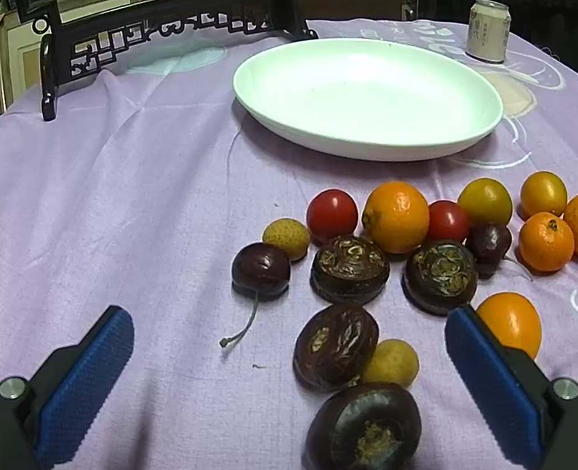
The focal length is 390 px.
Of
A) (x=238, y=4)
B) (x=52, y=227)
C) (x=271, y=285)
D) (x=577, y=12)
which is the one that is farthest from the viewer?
(x=577, y=12)

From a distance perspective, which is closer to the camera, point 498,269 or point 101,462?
point 101,462

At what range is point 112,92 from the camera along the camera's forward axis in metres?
0.398

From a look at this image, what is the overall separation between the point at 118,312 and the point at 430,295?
0.475 feet

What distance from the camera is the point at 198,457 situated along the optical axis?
0.456 ft

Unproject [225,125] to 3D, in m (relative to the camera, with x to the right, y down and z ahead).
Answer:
(-0.057, -0.096, 0.329)

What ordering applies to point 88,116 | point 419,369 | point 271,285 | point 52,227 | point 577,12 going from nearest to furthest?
point 419,369 → point 271,285 → point 52,227 → point 88,116 → point 577,12

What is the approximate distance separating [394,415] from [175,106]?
1.173 feet

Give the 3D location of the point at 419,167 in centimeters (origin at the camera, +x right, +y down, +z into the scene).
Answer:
(10.1, -5.0, 28.1)

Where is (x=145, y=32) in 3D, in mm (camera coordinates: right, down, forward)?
(-199, -274, 448)

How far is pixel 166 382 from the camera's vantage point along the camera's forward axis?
165 mm

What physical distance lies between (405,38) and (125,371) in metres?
0.601

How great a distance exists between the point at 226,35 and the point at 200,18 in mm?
58

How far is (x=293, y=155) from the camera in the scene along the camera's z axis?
0.976 feet

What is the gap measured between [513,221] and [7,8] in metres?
1.737

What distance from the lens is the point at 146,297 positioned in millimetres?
200

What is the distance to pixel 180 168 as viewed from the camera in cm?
28.7

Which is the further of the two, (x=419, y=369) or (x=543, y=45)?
(x=543, y=45)

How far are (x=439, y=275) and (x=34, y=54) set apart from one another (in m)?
1.458

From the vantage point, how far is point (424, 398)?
15.6 cm

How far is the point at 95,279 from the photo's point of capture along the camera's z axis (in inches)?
8.21

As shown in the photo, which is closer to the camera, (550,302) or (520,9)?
(550,302)

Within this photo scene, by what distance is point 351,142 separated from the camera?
24.6 cm
